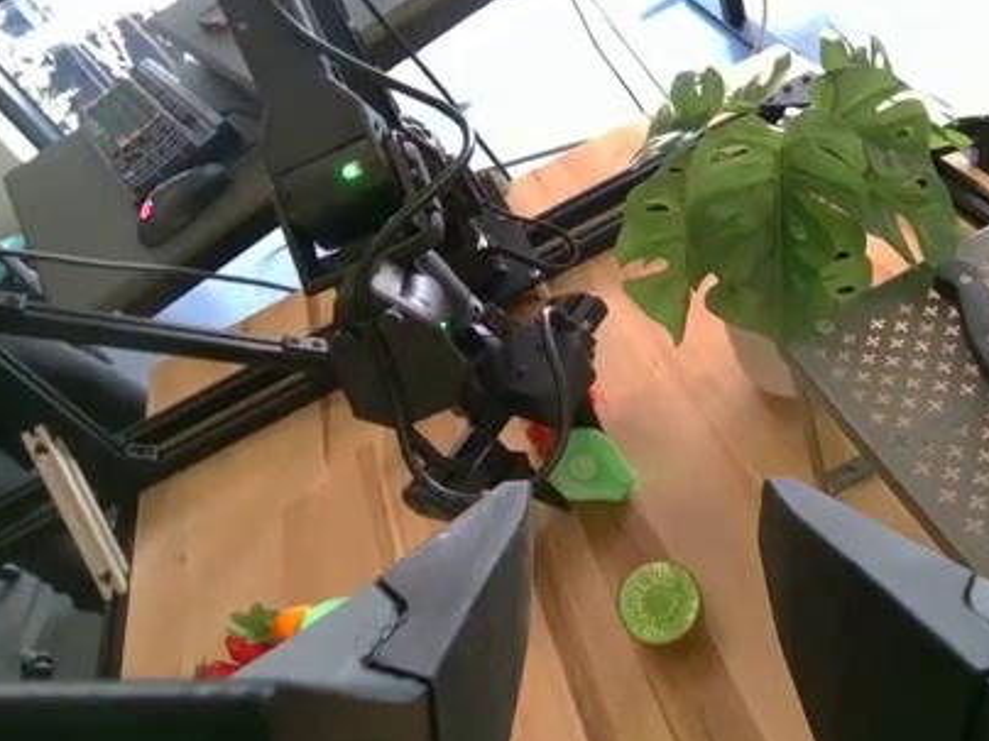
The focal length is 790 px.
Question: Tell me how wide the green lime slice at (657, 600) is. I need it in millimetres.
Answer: 46 millimetres.

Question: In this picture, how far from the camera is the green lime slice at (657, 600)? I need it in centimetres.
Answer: 44.5 centimetres.

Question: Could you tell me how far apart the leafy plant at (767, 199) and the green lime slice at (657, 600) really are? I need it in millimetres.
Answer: 227 millimetres.

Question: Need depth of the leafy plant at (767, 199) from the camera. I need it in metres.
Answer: 0.378 metres.

